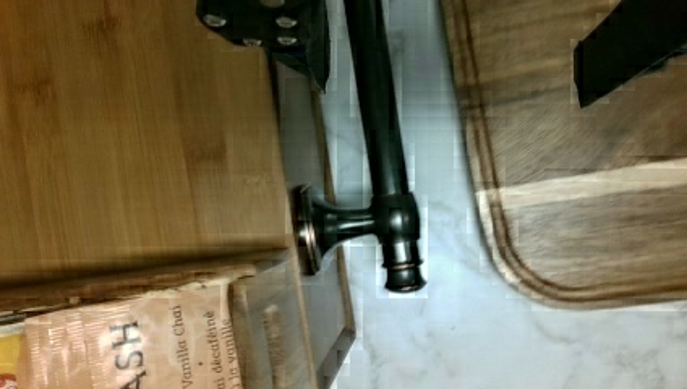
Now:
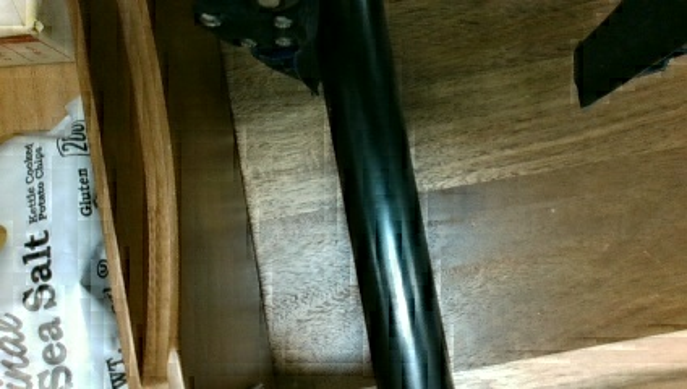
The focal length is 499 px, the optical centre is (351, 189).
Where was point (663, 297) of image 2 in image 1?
out of view
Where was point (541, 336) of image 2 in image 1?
out of view
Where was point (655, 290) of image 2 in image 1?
out of view
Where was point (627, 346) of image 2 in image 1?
out of view
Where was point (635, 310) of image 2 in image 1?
out of view
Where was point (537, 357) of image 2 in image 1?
out of view
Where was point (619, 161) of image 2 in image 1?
out of view
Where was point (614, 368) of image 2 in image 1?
out of view
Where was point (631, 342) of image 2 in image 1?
out of view
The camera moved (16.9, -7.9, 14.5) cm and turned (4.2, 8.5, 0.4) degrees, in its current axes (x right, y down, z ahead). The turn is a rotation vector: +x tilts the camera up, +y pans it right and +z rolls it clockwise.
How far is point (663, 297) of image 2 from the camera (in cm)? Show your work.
In image 1: out of view, so can't triangulate
Depth ≈ 20.5 cm
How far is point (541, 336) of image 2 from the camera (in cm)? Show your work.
In image 1: out of view, so can't triangulate
Depth ≈ 20.4 cm
